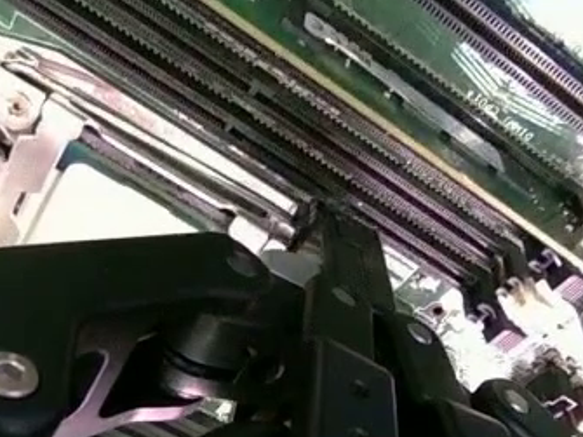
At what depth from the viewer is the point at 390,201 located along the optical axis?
0.540ft

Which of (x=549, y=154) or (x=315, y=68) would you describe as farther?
(x=549, y=154)

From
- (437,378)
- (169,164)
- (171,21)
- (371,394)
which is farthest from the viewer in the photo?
(169,164)

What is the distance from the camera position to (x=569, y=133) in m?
0.153

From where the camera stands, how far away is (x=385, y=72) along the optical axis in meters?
0.134

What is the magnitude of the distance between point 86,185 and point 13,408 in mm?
102

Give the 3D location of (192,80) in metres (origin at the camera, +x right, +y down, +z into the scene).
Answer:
(-0.022, -0.030, 0.154)

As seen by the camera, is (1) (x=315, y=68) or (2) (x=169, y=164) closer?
(1) (x=315, y=68)

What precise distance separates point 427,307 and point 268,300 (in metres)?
0.080

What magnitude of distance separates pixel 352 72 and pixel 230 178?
0.049 metres

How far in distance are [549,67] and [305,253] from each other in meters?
0.060

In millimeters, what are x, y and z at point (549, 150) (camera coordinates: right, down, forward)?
(57, -15, 156)

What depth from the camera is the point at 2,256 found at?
8.7 cm

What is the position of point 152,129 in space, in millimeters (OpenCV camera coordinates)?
(-32, -20, 162)

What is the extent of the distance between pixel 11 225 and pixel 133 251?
0.274 ft

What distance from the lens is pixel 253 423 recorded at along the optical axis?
85 millimetres

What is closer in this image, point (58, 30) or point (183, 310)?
point (183, 310)

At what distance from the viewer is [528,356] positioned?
0.190 meters

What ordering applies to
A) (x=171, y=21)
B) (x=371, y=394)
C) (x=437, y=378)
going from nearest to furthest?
1. (x=371, y=394)
2. (x=437, y=378)
3. (x=171, y=21)

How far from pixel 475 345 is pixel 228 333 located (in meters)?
0.104

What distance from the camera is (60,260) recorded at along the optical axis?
0.092 meters

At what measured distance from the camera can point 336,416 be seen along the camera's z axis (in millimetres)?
81

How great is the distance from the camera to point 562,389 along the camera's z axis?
18.4 cm
